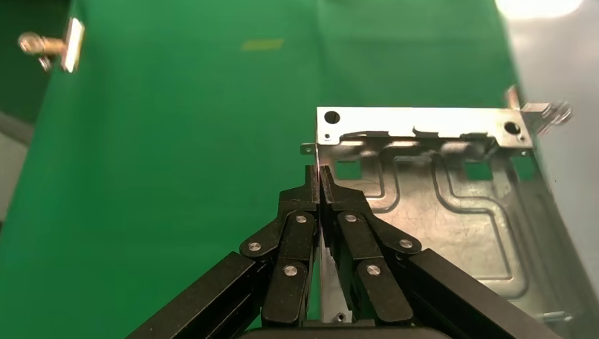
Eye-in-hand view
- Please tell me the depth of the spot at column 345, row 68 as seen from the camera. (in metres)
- 0.42 metres
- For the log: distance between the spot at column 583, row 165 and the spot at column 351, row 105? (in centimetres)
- 29 centimetres
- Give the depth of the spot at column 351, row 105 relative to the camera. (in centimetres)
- 40 centimetres
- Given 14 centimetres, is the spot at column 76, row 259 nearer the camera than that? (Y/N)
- N
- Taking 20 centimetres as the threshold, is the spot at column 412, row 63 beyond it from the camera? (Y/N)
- Y
